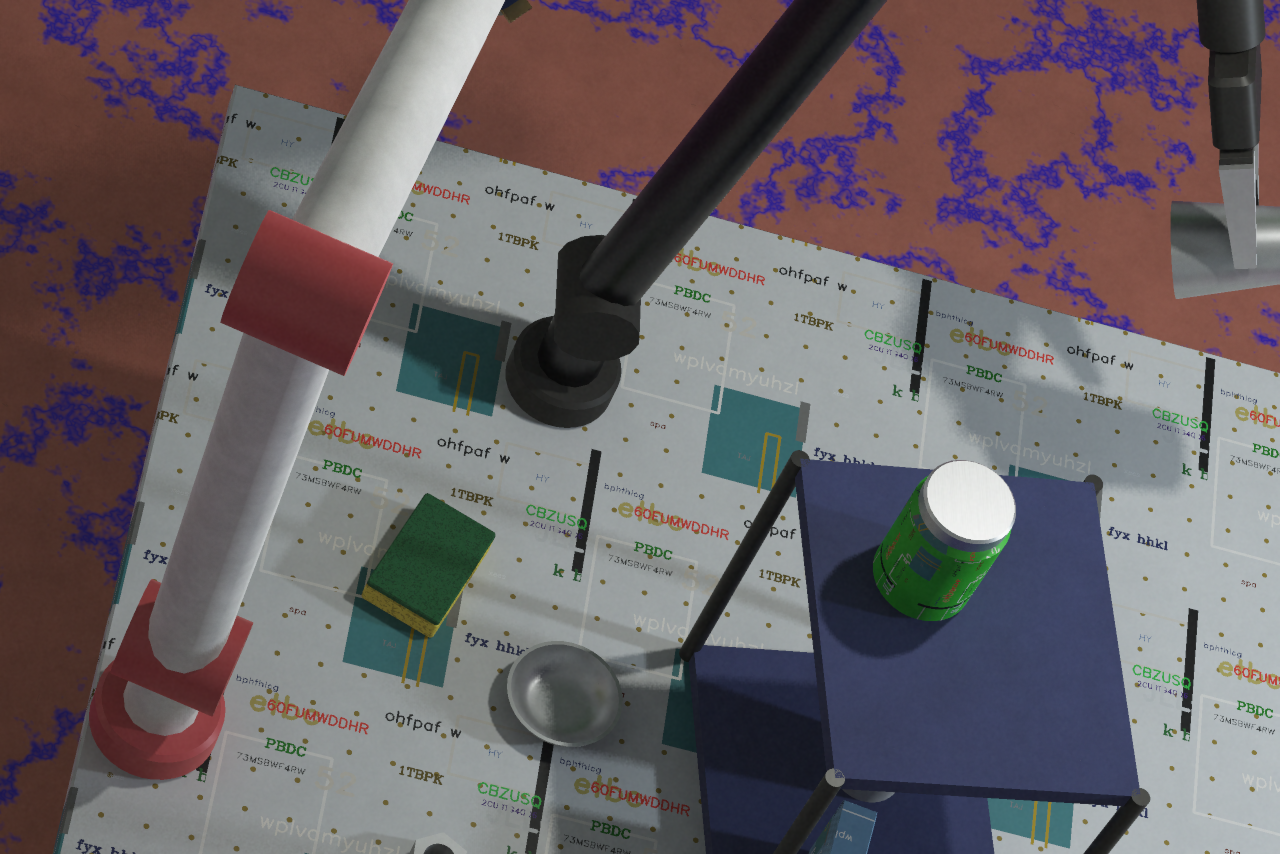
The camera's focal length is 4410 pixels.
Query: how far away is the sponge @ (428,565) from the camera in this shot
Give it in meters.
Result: The camera is 3.33 m from the sponge @ (428,565).
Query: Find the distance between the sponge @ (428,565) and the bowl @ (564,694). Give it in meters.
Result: They're about 0.14 m apart.
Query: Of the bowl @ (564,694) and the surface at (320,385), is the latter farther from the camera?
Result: No.
